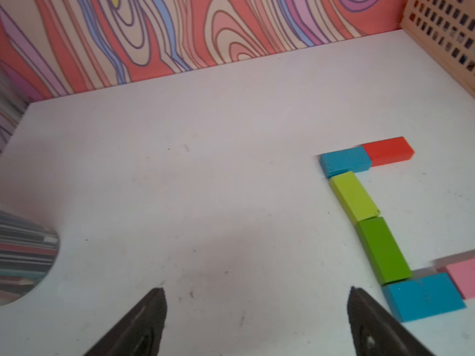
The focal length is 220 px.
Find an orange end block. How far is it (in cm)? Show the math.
Position in the image: (392, 150)
Opposite edges: (368, 155), (410, 147)
Span in the image = sqrt((410 - 368)**2 + (155 - 147)**2) = 43 px
Physical span ~ 5.8 cm
Distance = focal length * physical span / span in the image = 220 * 5.8 / 43 = 29.7 cm
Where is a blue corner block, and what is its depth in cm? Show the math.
Position in the image: (423, 298)
Opposite edges: (389, 305), (456, 289)
Span in the image = sqrt((456 - 389)**2 + (305 - 289)**2) = 69 px
Physical span ~ 6.1 cm
Distance = focal length * physical span / span in the image = 220 * 6.1 / 69 = 19.4 cm
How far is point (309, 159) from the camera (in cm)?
31.5
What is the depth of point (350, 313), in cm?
9.3
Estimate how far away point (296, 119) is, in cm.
36.5
